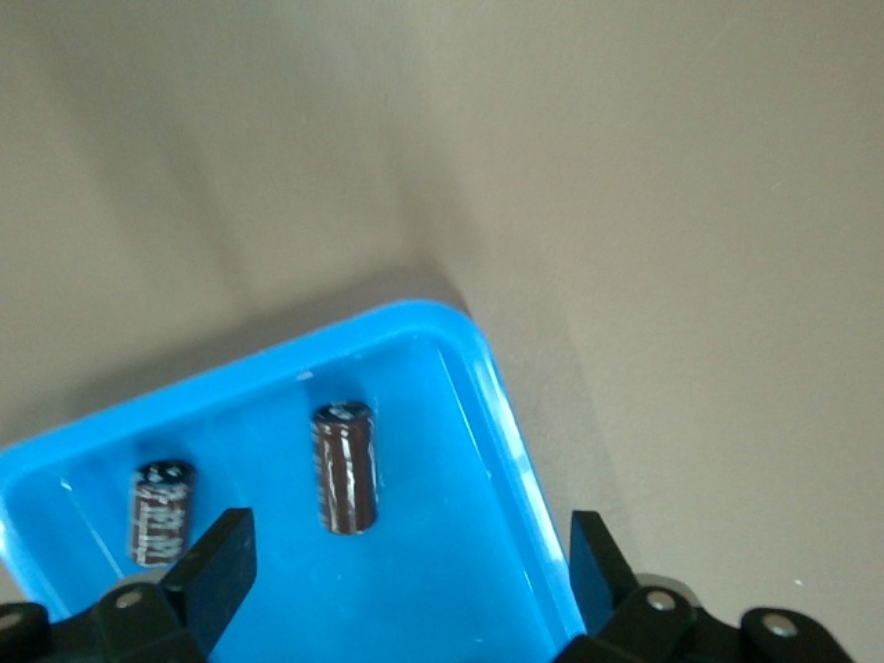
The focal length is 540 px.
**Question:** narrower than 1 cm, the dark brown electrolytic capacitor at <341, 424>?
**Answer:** No

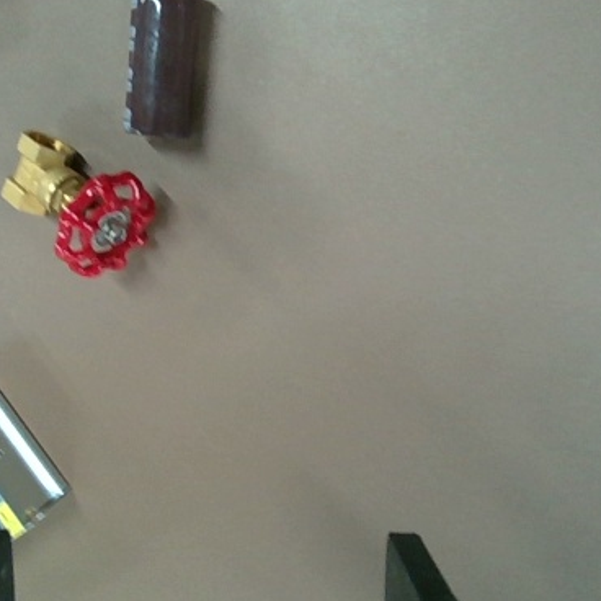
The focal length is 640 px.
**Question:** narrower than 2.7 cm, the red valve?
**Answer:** No

